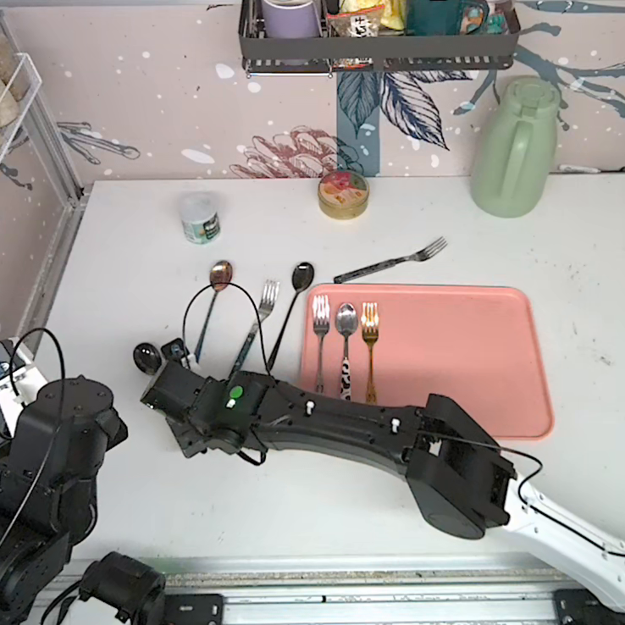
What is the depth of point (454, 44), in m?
0.871
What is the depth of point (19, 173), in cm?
109.2
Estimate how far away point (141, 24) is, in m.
1.026
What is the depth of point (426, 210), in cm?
119.6
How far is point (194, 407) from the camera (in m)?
0.710
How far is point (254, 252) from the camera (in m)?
1.123
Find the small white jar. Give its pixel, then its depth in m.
(199, 212), 1.111 m
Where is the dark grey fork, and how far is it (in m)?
(428, 251), 1.123 m
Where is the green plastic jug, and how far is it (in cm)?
(511, 167), 102.8 cm
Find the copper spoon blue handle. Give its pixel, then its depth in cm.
(220, 274), 108.2 cm
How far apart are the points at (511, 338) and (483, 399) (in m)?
0.129
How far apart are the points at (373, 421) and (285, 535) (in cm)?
31.9
